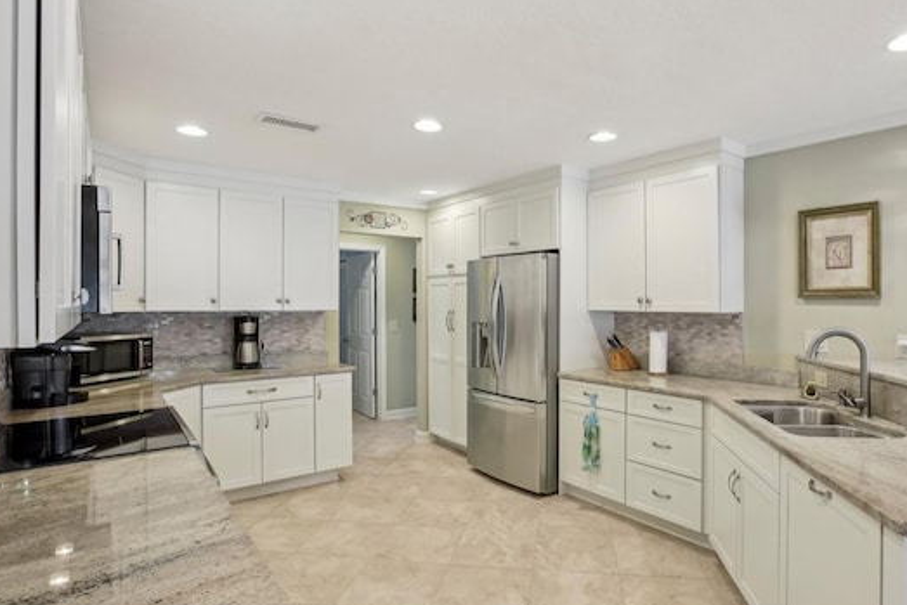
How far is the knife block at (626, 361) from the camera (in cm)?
382.0
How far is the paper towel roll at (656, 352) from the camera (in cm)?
361.5
